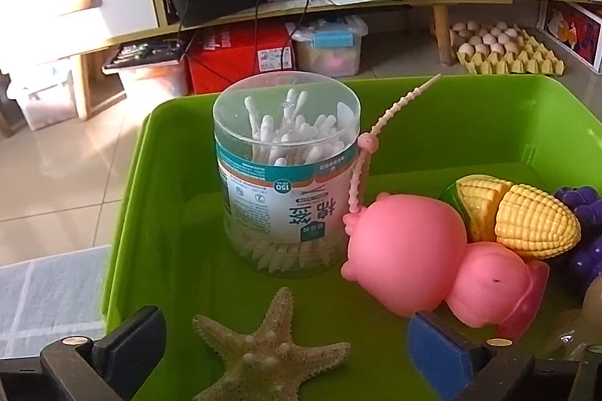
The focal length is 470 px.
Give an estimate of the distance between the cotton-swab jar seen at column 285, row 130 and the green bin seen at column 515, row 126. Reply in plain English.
Roughly 17.3 cm.
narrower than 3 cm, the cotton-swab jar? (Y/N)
N
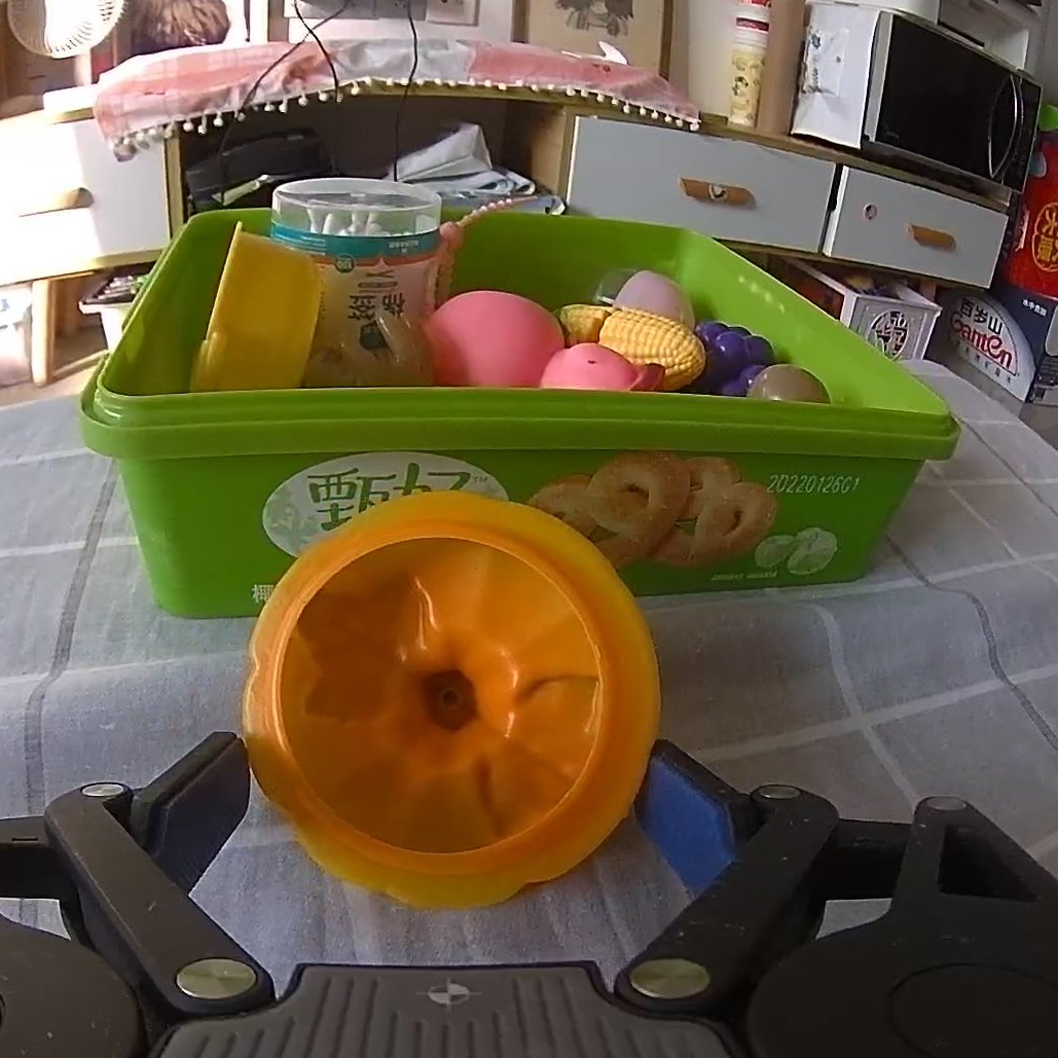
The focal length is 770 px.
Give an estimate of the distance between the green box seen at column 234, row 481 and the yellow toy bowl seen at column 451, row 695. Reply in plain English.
Roughly 7.1 cm.
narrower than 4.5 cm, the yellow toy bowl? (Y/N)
N
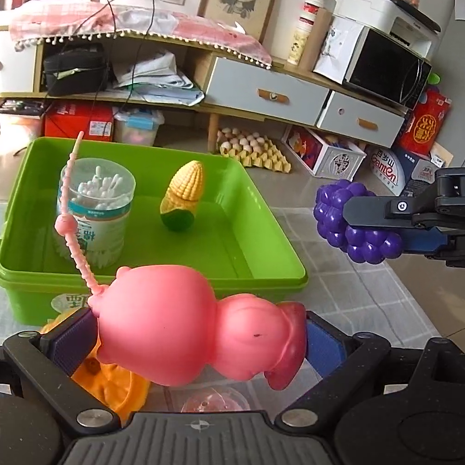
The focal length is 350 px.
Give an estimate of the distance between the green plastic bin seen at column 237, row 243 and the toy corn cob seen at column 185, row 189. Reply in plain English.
Roughly 9.8 cm.
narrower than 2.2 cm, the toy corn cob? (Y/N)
N
